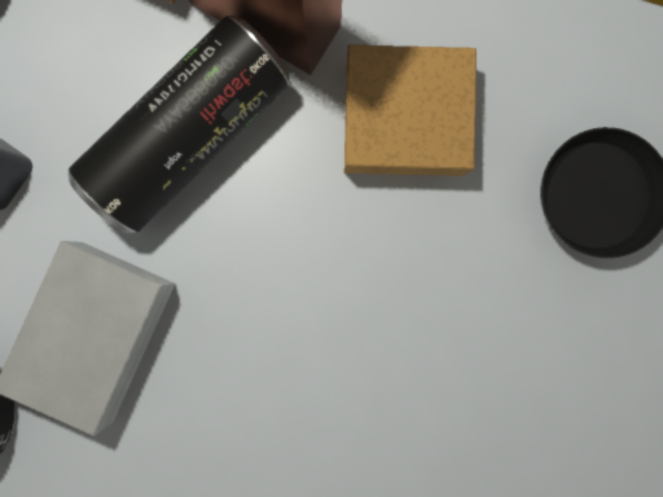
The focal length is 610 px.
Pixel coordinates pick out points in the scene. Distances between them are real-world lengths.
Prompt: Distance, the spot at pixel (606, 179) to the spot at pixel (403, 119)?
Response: 136 mm

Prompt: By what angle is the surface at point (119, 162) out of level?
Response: 1 deg

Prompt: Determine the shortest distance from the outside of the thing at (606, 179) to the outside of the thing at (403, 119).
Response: 44 mm

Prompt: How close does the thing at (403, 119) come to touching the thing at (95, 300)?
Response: 127 mm

